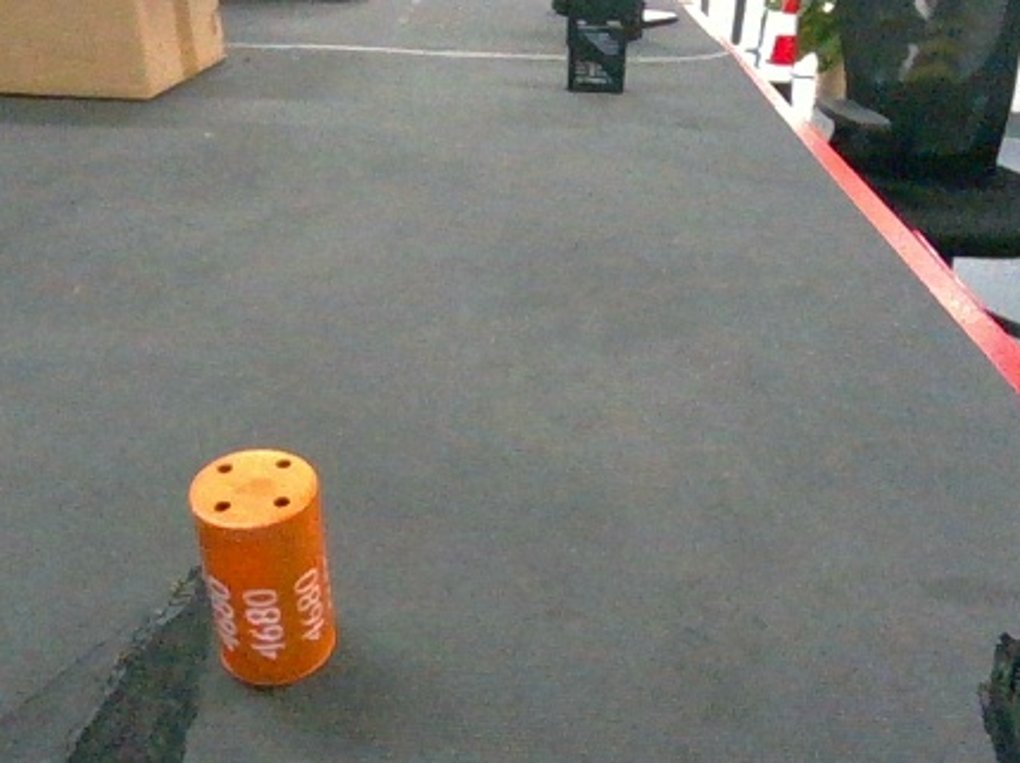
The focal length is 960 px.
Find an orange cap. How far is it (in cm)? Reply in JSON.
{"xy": [262, 566], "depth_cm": 33.0}
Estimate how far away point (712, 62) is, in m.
1.41
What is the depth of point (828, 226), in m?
0.83
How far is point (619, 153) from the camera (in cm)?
99.9
